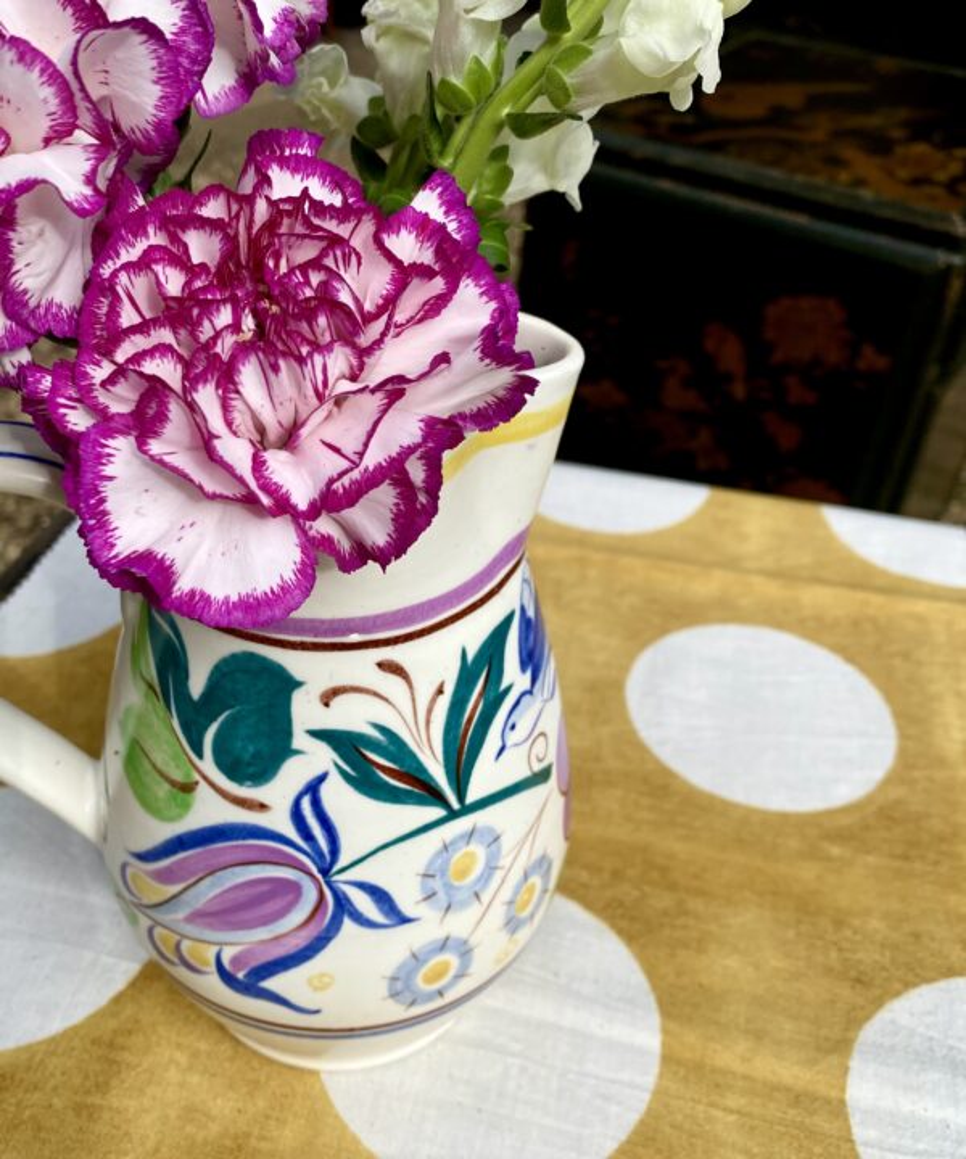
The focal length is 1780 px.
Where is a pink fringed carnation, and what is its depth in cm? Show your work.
Pixel: (276, 382)
Endpoints: (92, 551), (464, 208)
Apparent size = sqrt((464 - 92)^2 + (551 - 208)^2) = 506 px
Physical size: about 6.8 cm
Depth = focal length * physical size / apparent size = 1780 * 6.8 / 506 = 23.9 cm
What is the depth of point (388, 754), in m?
0.285
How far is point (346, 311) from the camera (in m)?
0.239
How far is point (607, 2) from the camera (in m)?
0.251
